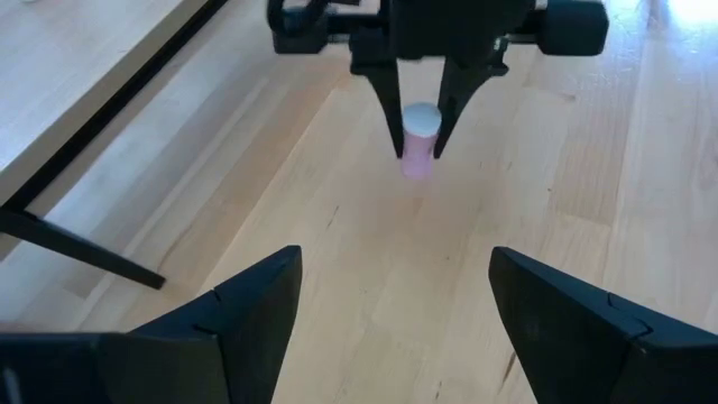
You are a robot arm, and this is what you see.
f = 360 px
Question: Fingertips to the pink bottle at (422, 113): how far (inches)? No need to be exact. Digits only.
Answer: 6

